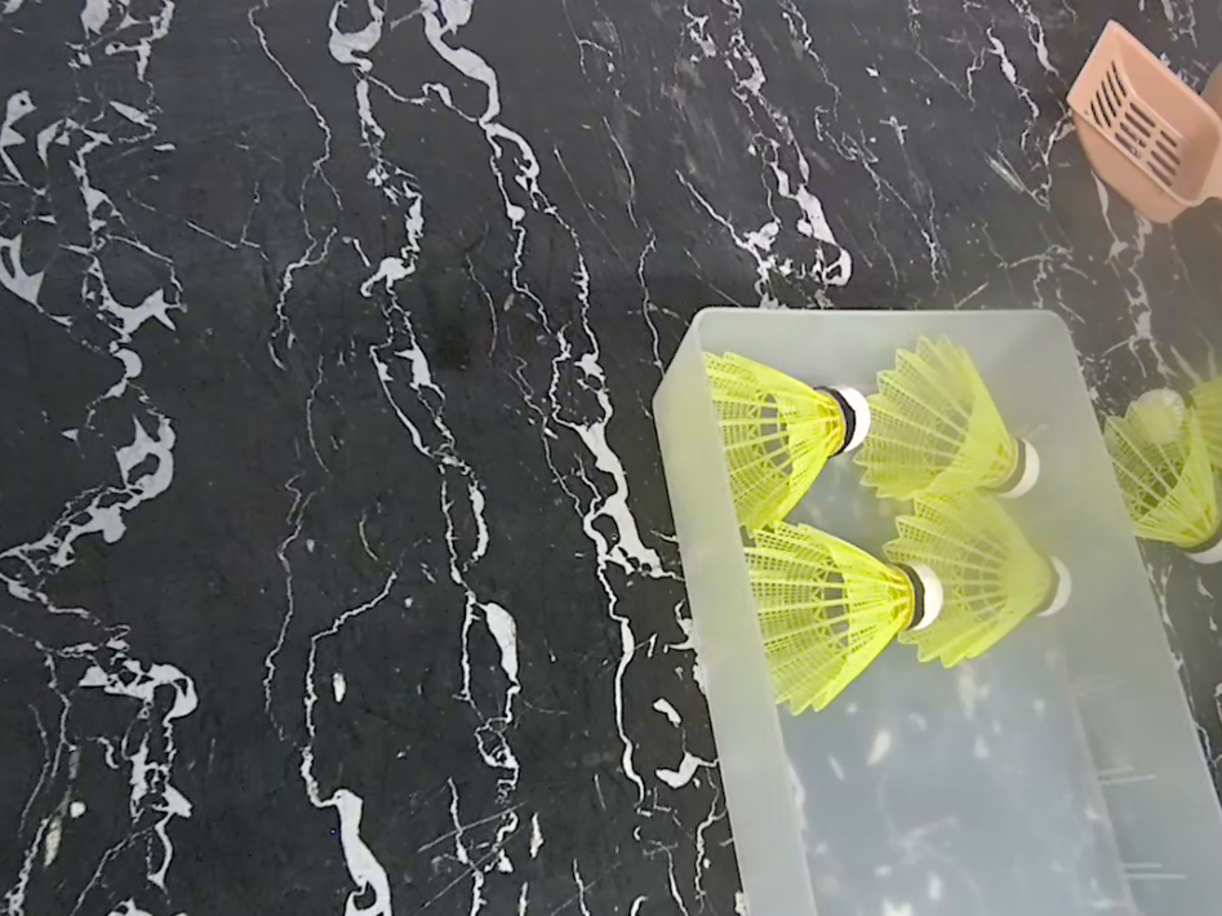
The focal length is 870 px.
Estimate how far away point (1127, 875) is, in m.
0.359
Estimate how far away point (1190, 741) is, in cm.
32.6
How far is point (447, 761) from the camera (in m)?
0.284
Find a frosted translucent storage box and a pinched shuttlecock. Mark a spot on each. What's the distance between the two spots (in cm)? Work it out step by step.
Frosted translucent storage box: at (985, 839), depth ≈ 34.3 cm
Pinched shuttlecock: at (795, 425), depth ≈ 30.1 cm
Offset across the image ≈ 16.7 cm
Depth offset = 34.3 − 30.1 = 4.2 cm
Straight-line distance = √(offset across the image² + depth offset²) = √(16.7² + 4.2²) = 17.2 cm
